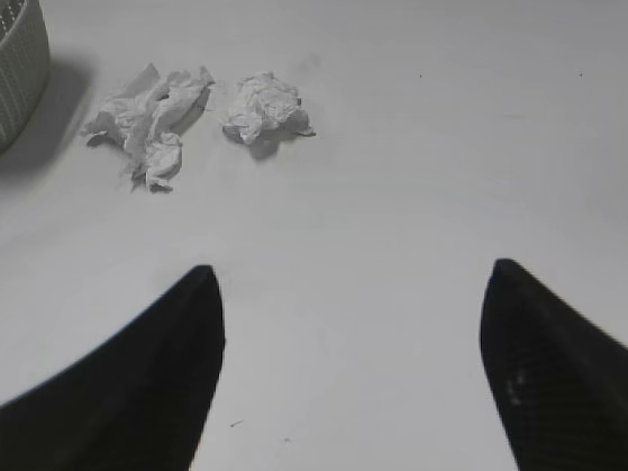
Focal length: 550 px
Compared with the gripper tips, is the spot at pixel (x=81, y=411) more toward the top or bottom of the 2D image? Bottom.
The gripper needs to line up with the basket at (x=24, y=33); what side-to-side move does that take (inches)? Left by 9.2 inches.
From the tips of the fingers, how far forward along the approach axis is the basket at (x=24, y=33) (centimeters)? About 31.8 centimeters.
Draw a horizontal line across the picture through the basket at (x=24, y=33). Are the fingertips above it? No.
